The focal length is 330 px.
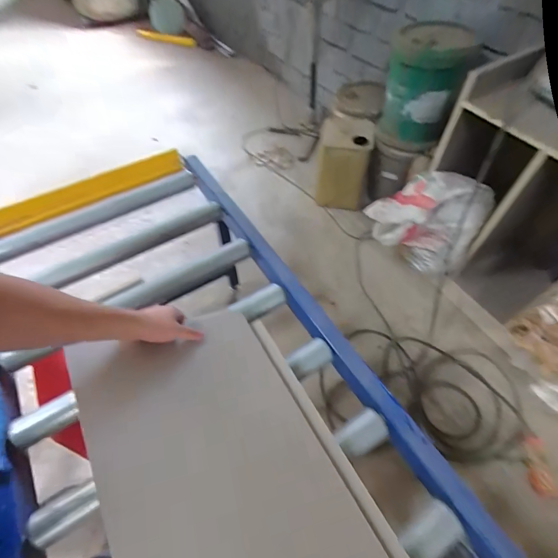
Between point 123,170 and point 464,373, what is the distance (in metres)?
1.400

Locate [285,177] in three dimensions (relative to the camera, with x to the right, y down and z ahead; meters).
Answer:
(0.040, -0.638, 2.080)

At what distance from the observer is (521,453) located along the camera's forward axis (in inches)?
42.54

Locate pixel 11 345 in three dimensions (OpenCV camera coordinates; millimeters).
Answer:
(-300, 74, 373)

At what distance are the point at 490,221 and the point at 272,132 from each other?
141.2 cm

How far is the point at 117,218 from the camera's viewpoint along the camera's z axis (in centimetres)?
102.5

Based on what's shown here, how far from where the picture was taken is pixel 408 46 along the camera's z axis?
124.7cm

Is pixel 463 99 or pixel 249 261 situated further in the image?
pixel 249 261

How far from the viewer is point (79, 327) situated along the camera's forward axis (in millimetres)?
424

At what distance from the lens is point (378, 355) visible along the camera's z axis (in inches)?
51.70

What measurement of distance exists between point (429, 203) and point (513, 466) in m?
0.927

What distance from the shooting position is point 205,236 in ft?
4.924

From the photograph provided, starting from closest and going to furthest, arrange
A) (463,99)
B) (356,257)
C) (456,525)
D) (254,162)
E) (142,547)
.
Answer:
(142,547)
(456,525)
(463,99)
(356,257)
(254,162)

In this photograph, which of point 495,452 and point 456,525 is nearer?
point 456,525

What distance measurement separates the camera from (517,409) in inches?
45.61

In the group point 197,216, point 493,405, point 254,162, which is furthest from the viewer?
point 254,162

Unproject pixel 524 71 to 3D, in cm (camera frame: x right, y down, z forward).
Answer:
(74.2, -62.7, 100.5)

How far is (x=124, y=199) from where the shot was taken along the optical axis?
3.290ft

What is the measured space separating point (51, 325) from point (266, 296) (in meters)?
0.460

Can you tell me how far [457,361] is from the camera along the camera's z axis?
4.188 ft

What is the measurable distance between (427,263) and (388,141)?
2.006 ft

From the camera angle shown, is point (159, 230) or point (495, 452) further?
point (495, 452)

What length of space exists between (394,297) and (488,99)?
2.507 feet
